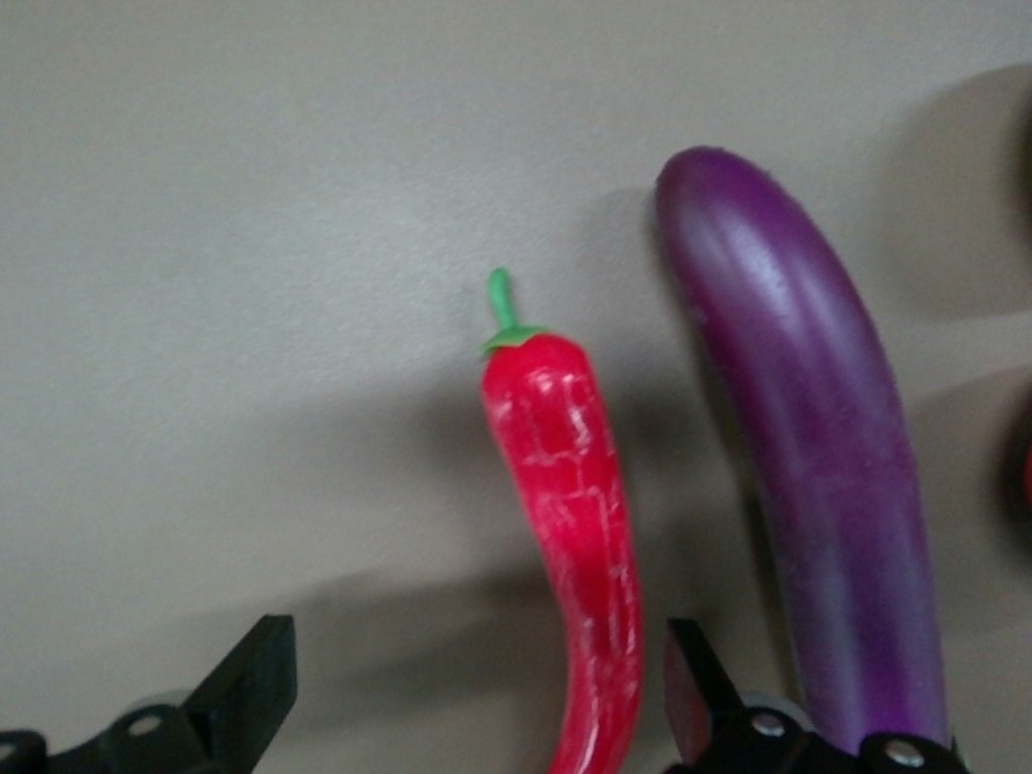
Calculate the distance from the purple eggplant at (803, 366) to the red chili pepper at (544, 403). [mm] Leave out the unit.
63

